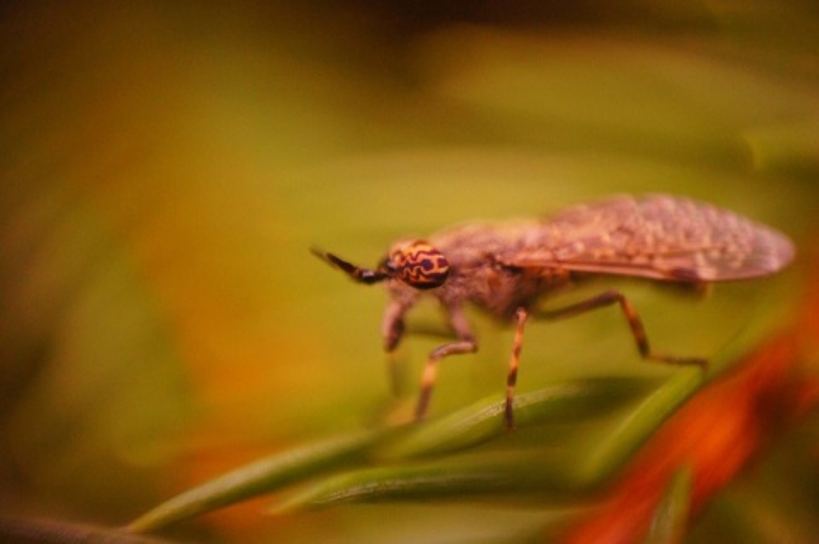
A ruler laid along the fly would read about 1.2 cm.
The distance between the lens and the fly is 3.3 cm.
